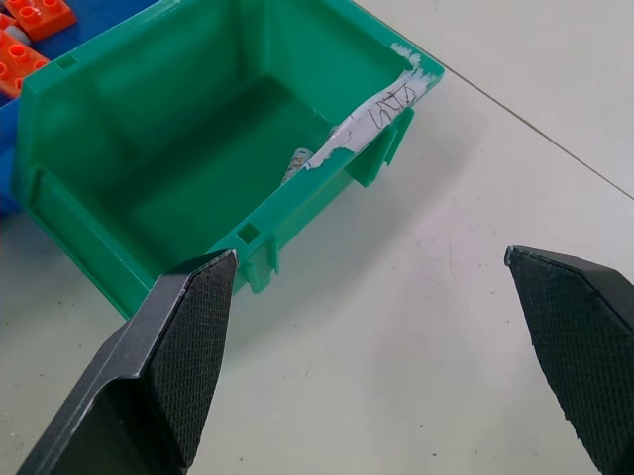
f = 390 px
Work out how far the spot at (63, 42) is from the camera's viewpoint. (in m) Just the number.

0.255

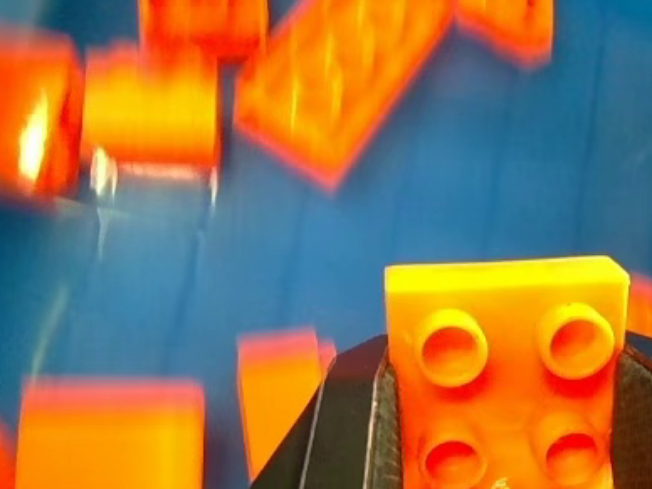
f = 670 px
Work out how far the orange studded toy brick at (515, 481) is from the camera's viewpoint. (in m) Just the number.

0.090

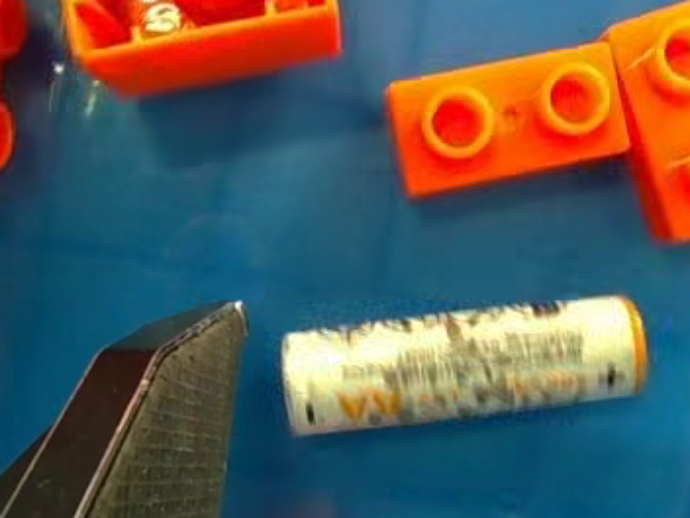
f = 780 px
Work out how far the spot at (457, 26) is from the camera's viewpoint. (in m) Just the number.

0.112

